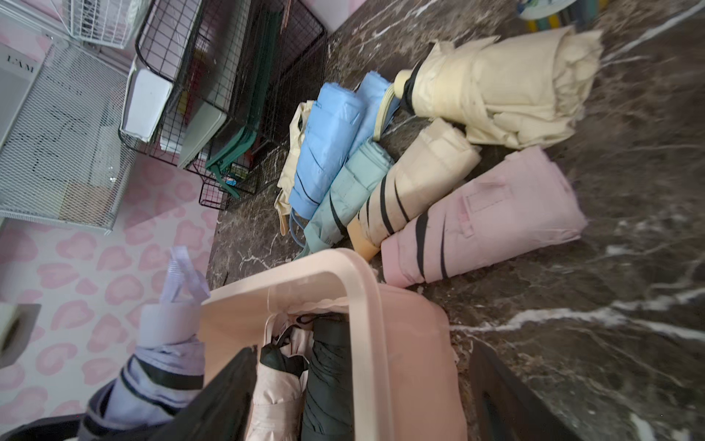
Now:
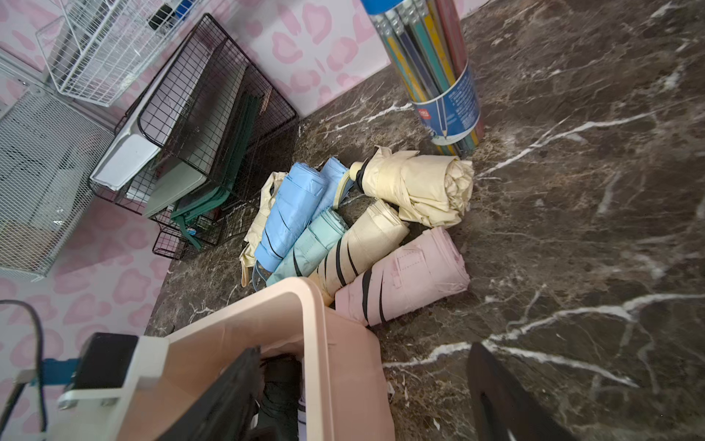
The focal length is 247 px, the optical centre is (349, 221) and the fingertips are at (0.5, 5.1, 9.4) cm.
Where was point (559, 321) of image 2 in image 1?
out of view
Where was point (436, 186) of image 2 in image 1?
[535, 80]
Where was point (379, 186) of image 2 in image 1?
[437, 99]
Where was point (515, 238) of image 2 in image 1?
[674, 154]
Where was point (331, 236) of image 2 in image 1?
[372, 174]
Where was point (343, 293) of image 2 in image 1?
[391, 243]
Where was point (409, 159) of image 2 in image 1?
[485, 49]
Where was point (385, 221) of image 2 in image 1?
[446, 147]
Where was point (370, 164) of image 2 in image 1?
[424, 68]
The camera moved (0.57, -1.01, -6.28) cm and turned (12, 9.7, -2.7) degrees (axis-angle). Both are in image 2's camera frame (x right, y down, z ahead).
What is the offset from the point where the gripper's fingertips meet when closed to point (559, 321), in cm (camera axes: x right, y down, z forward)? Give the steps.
Same point in image 1: out of view, so can't triangulate
Estimated depth ≈ 21.0 cm
Right of the camera ≈ 17.9 cm
Down from the camera ≈ 7.9 cm
From the fingertips = (right, down, depth) - fingertips = (17.9, 7.9, 21.0) - (0.5, 5.1, 9.4) = (17.4, 2.8, 11.6) cm
If I closed now, would that point be between the fingertips? no
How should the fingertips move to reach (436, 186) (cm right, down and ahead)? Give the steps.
Same point in image 1: (535, 80)
Lens distortion: small
Corrected for the turn = (535, 80) rotated by (-12, -9.7, 2.7) degrees = (469, 158)
Shift in x = 469 - 436 = 33 px
Pixels from centre = 469 - 349 = 120 px
Depth = (focal length · move right - pixels from centre · move ahead) / shift = (247 · 0.57 - 120 · (-6.28)) / 33 = (140.79 - (-753.6)) / 33 = 894.39 / 33 = 27.1 cm
Right of the camera ≈ 9.5 cm
Down from the camera ≈ -3.6 cm
From the fingertips = (right, down, depth) - fingertips = (9.5, -3.6, 27.1) - (0.5, 5.1, 9.4) = (9.0, -8.7, 17.7) cm
If I closed now, would that point be between the fingertips? no
